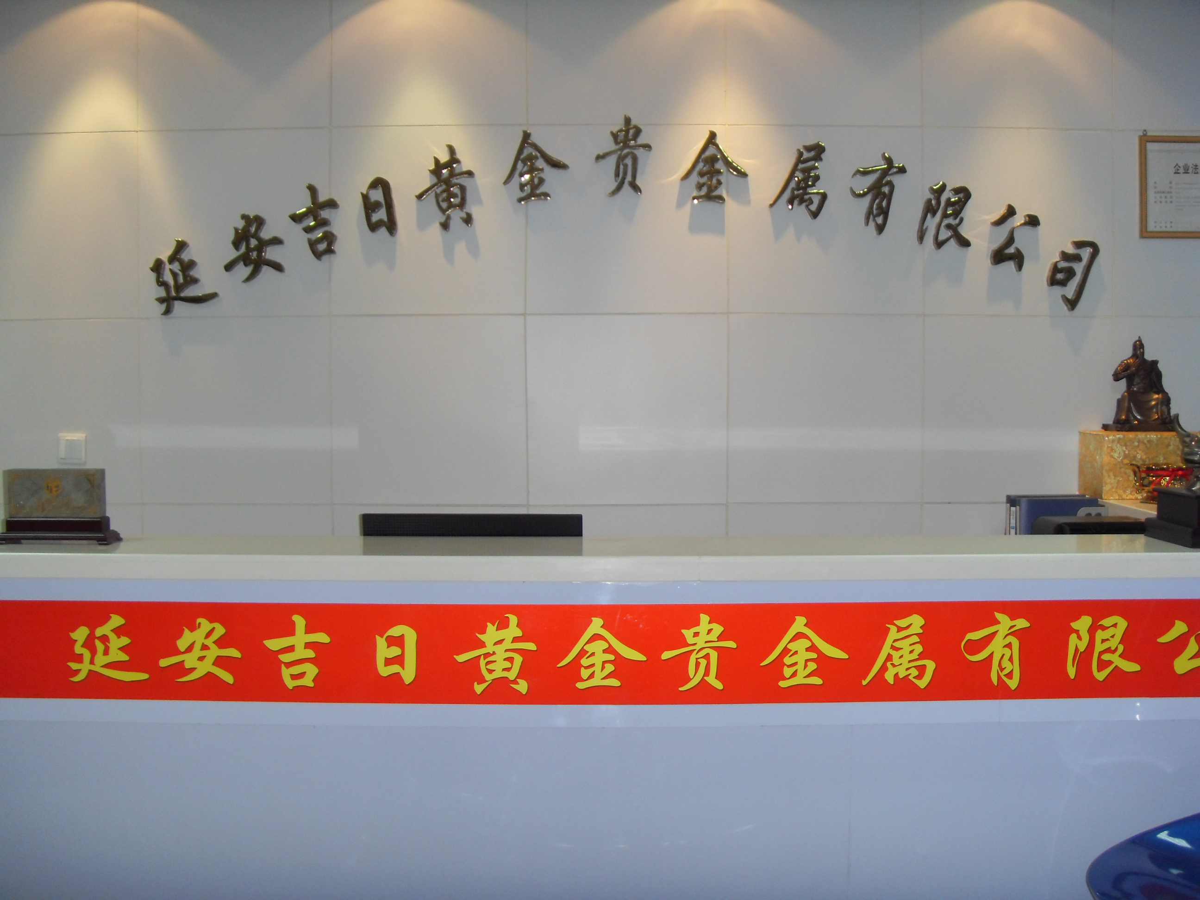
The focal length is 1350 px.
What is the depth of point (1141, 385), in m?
4.00
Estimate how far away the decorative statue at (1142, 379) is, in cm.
407.0
